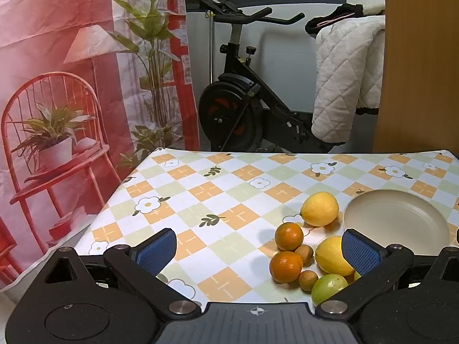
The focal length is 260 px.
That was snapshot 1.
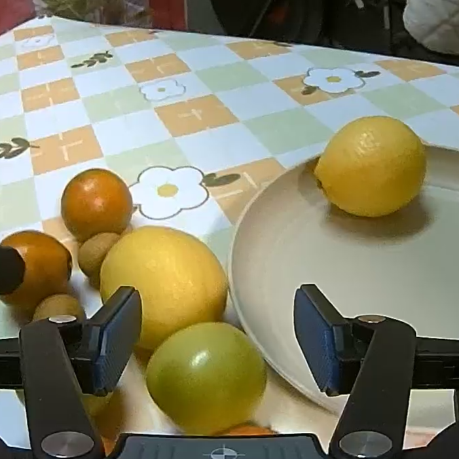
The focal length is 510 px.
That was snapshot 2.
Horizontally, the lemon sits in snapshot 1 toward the right.
